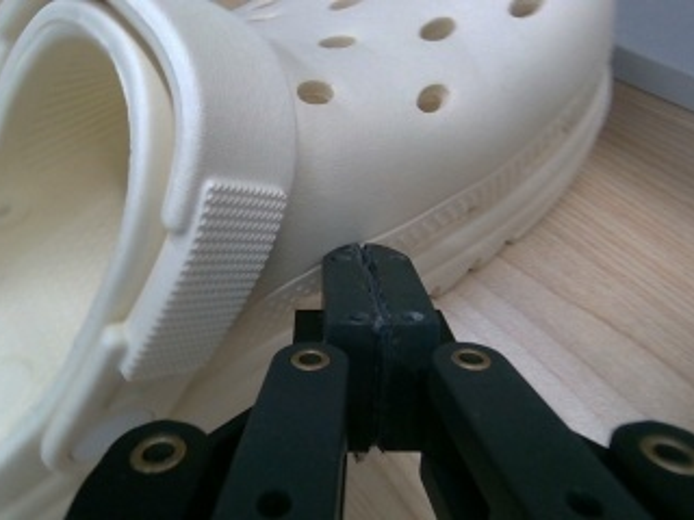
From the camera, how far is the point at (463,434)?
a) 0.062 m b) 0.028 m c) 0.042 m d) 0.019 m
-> a
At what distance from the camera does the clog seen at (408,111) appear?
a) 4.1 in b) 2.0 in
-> a
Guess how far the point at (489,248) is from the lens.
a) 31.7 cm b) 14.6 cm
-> b
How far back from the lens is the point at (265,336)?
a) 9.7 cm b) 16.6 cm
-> a
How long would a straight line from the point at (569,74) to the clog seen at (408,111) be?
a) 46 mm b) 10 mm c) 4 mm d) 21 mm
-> a
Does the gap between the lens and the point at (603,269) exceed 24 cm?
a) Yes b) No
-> b
